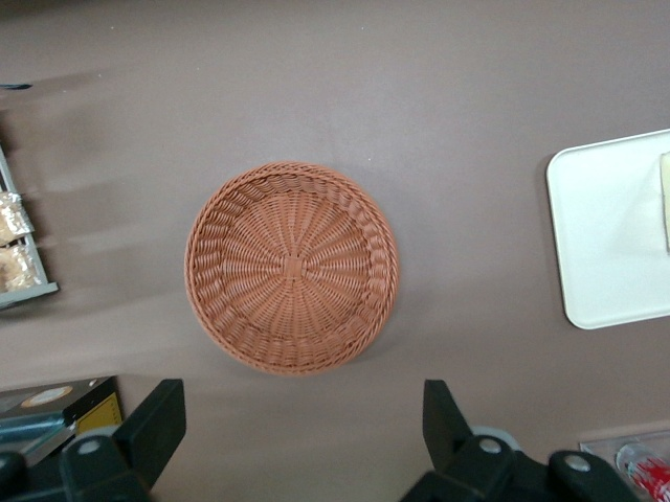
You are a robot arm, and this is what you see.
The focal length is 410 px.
forward gap from fingertips along the tool axis to the basket seen at column 291, row 267: 428 mm
gripper lateral delta to the basket seen at column 291, row 267: left by 53 mm
